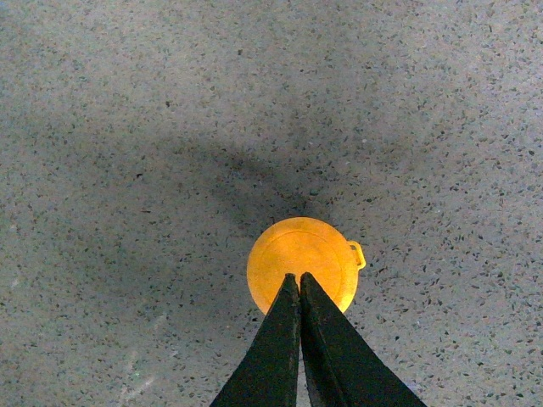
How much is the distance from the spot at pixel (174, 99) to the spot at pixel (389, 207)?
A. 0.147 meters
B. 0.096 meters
A
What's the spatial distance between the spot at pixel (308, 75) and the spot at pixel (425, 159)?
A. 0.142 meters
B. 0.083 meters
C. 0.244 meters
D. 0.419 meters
B
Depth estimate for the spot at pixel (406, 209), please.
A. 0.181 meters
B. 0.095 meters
A
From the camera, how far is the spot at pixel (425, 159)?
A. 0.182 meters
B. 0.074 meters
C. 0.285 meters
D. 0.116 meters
A
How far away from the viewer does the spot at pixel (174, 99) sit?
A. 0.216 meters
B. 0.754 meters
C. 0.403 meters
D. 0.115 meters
A
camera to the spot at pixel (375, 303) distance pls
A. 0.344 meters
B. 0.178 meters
B
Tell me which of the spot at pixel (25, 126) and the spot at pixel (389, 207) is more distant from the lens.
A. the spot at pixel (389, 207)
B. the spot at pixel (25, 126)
B
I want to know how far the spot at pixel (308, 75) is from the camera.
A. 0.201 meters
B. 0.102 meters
A
